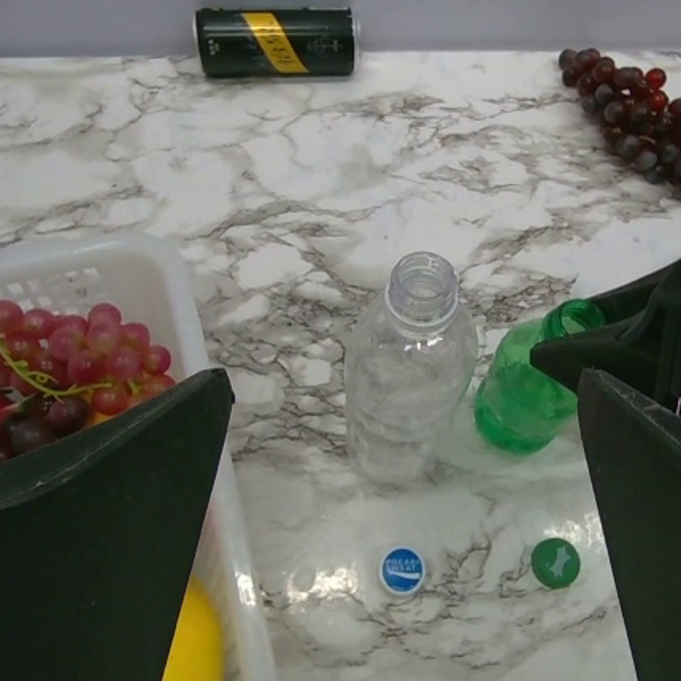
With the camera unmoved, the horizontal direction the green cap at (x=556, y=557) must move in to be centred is left.
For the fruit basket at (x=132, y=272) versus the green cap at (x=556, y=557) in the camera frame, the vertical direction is up.
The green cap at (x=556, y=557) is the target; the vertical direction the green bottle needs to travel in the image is down.
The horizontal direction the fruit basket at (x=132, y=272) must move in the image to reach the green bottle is right.
